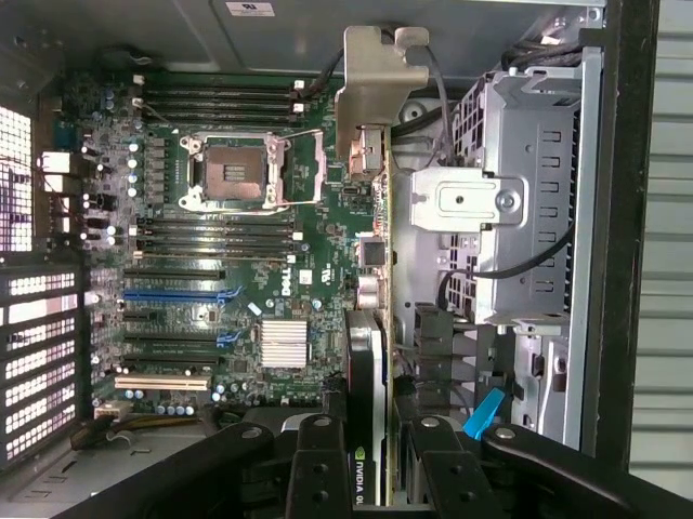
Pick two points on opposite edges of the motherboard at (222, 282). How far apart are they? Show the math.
Real size ≈ 30.5 cm
Edge pixels: (220, 76), (224, 402)
Apparent size = √((224 − 220)² + (402 − 76)²) = 326 px
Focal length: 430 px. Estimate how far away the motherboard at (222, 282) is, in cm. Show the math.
Distance = focal length × real size / apparent size = 430 × 30.5 / 326 = 40.2 cm
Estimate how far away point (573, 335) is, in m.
0.26
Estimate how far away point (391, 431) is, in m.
0.13
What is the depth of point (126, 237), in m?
0.40
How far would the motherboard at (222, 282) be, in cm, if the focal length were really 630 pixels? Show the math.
Distance = focal length × real size / apparent size = 630 × 30.5 / 326 = 58.9 cm
